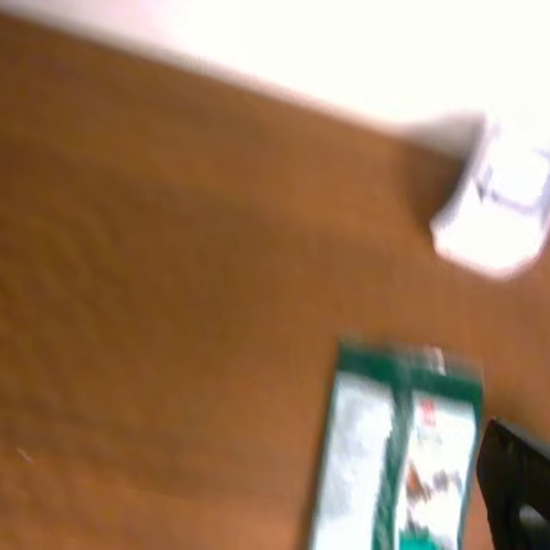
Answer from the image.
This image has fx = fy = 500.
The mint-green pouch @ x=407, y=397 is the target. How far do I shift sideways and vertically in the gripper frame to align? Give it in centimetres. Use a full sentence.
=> To center the mint-green pouch @ x=407, y=397 on the tool axis, the gripper moves 15.7 cm right and 23.1 cm down.
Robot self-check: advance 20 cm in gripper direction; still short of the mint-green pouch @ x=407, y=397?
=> yes
